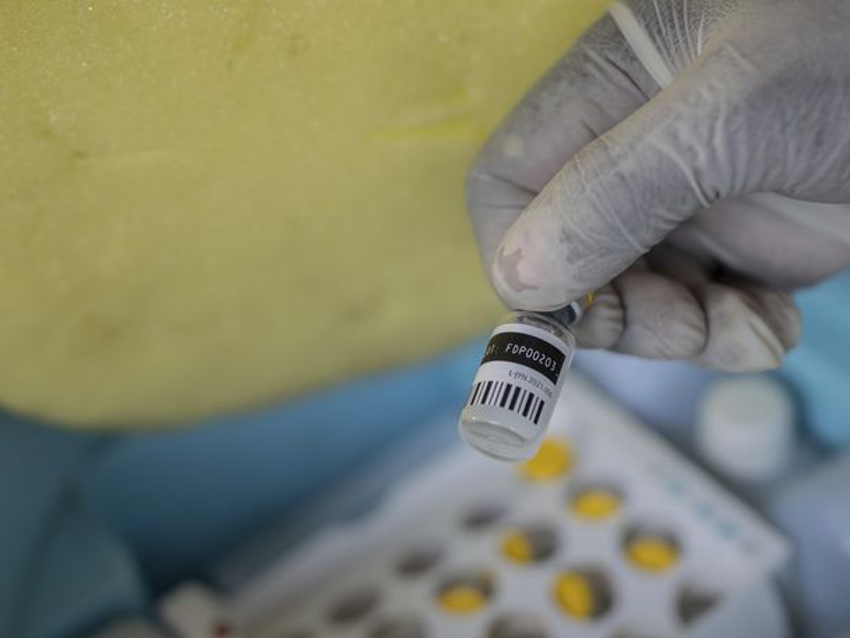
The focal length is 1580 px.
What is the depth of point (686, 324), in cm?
32.2
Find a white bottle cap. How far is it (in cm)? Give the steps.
Location: (747, 427)
Edges: (739, 377), (755, 482)
Size in pixels = √((755 − 739)² + (482 − 377)²) = 106 px
Physical size ≈ 3.0 cm
Depth = focal length × physical size / size in pixels = 1580 × 3.0 / 106 = 44.7 cm
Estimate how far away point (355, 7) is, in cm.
33.4
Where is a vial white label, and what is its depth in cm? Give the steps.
Location: (521, 373)
Edges: (503, 412), (542, 330)
Size in pixels = √((542 − 503)² + (412 − 330)²) = 91 px
Physical size ≈ 1.7 cm
Depth = focal length × physical size / size in pixels = 1580 × 1.7 / 91 = 29.5 cm
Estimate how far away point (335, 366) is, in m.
0.428
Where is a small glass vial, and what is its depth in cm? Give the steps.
Location: (519, 383)
Edges: (485, 454), (570, 305)
Size in pixels = √((570 − 485)² + (454 − 305)²) = 172 px
Physical size ≈ 3.3 cm
Depth = focal length × physical size / size in pixels = 1580 × 3.3 / 172 = 30.3 cm
